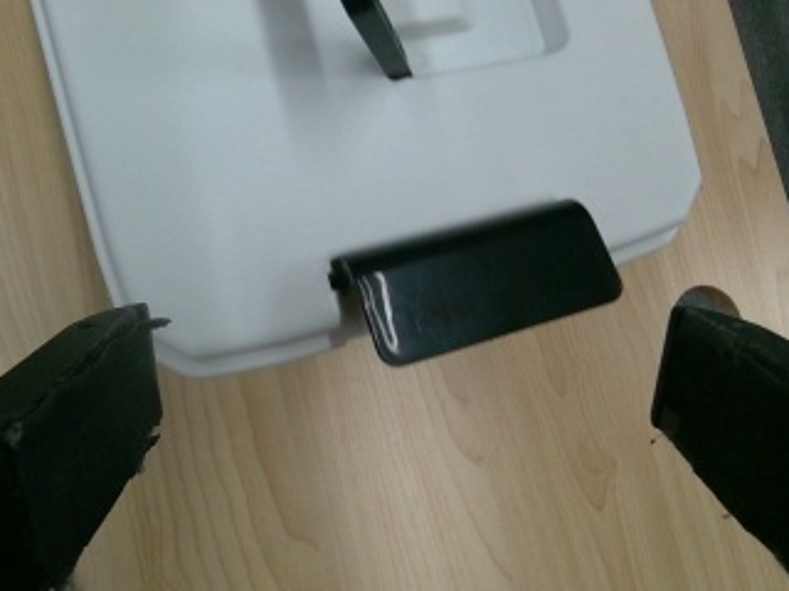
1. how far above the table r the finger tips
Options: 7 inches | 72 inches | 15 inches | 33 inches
7 inches
